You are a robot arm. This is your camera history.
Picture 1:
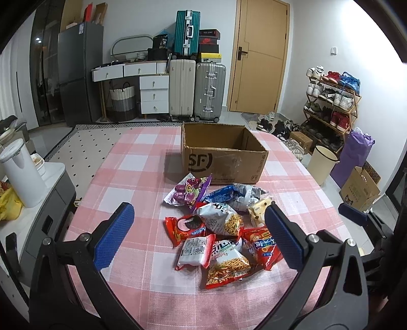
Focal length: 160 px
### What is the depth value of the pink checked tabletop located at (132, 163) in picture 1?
approximately 52.8 cm

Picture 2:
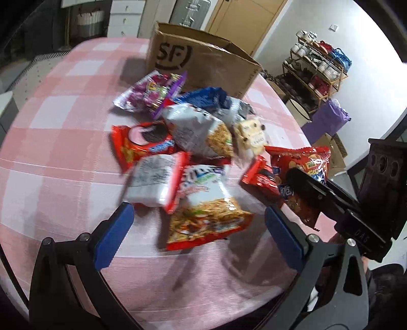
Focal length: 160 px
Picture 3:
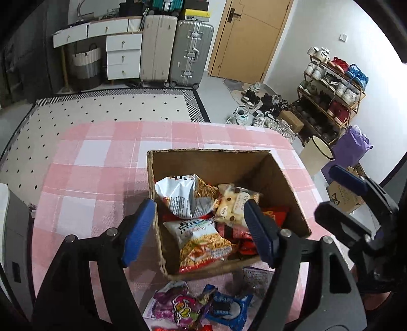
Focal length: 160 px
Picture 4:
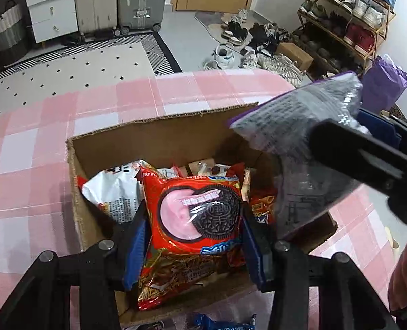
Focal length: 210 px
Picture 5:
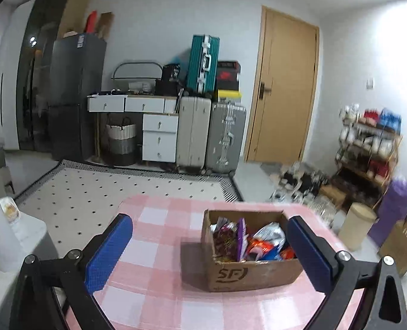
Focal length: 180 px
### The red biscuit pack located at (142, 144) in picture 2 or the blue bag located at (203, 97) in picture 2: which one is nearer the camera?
the red biscuit pack

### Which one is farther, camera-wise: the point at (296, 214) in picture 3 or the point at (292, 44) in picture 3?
the point at (292, 44) in picture 3

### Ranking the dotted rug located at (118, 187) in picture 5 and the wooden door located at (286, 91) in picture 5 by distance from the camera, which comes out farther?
the wooden door

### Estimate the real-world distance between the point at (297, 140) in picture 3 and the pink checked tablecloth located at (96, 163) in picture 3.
approximately 203.6 cm

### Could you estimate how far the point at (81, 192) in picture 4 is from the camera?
approximately 17.5 cm

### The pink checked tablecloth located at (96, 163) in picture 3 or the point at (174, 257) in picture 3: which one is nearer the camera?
the point at (174, 257) in picture 3

